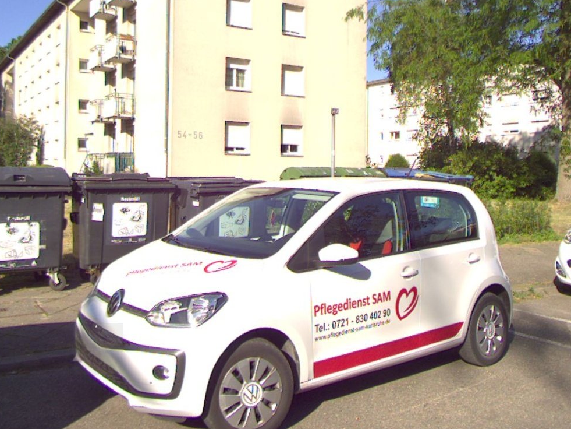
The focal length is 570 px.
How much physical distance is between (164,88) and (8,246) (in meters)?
18.4

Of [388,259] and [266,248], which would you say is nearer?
[266,248]

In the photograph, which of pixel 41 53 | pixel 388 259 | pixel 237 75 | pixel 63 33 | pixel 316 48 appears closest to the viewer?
pixel 388 259

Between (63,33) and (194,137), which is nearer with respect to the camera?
(194,137)

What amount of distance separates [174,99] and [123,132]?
605 centimetres

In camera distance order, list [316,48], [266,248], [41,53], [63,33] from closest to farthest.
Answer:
[266,248] < [316,48] < [63,33] < [41,53]

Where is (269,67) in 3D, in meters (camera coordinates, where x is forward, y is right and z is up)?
(26.28, -0.77, 6.57)

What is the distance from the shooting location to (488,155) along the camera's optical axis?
90.9 feet

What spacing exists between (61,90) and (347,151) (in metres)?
22.2

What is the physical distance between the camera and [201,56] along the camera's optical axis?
79.5ft

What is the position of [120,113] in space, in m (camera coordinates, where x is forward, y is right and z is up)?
(27.84, -8.31, 4.84)

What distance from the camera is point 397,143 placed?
67.0 m

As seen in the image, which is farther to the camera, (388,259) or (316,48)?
(316,48)

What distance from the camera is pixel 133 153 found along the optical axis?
89.5 ft

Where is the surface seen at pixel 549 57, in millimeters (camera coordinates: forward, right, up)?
(22351, 9993, 5763)

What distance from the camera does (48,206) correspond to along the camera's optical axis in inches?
259

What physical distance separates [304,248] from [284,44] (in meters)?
24.5

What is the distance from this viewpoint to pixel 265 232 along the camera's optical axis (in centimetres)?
521

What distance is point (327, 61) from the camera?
92.3 feet

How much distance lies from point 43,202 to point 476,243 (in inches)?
185

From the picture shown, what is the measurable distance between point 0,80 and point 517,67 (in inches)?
2475

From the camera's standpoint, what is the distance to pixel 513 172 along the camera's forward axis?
2677 cm

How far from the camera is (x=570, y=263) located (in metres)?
7.86
